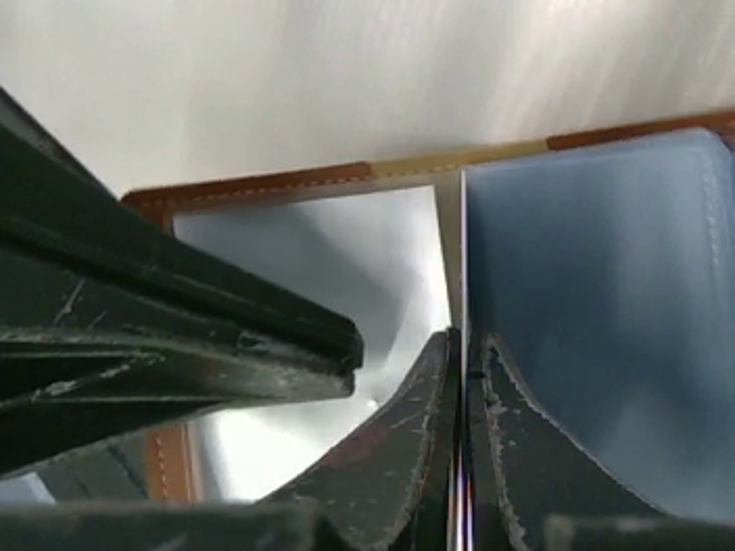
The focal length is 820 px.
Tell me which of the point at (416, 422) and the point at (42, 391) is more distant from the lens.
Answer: point at (42, 391)
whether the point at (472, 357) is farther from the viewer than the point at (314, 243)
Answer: No.
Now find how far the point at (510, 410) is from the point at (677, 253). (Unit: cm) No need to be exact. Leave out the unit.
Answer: 4
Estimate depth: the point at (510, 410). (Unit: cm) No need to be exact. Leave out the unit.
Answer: 10
